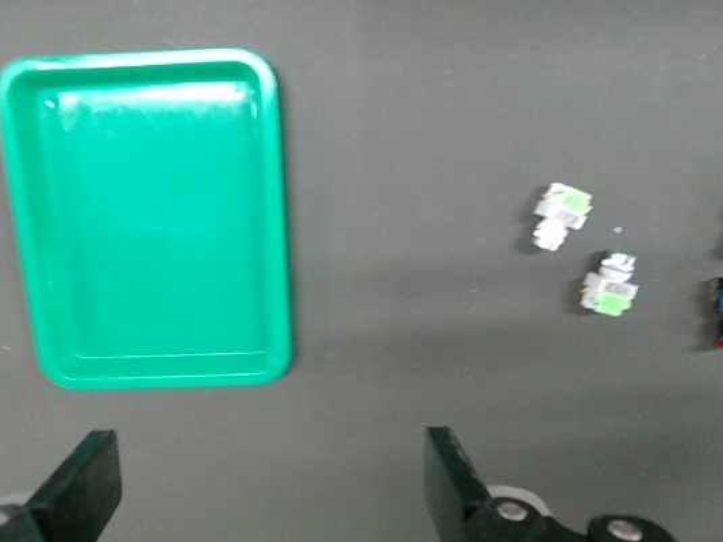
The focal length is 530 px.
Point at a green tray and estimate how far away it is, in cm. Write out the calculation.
Pixel: (142, 157)
Opposite edges: (134, 52), (152, 386)
Apparent size = sqrt((152 - 134)^2 + (386 - 52)^2) = 334 px
True size: about 33.2 cm
Depth = focal length * true size / apparent size = 530 * 33.2 / 334 = 52.7 cm
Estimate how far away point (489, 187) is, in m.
0.53
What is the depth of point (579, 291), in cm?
55.1
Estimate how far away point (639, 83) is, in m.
0.50
